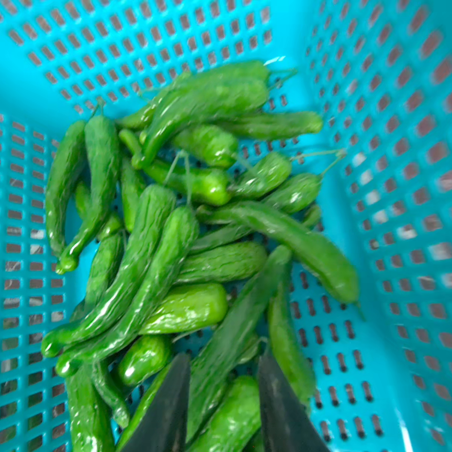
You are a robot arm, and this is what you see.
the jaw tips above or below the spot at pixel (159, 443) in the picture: above
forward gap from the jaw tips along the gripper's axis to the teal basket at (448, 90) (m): 0.04
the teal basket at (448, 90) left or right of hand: right
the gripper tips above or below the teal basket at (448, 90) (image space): below
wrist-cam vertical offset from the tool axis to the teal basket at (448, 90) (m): 0.09 up
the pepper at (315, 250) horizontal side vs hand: right
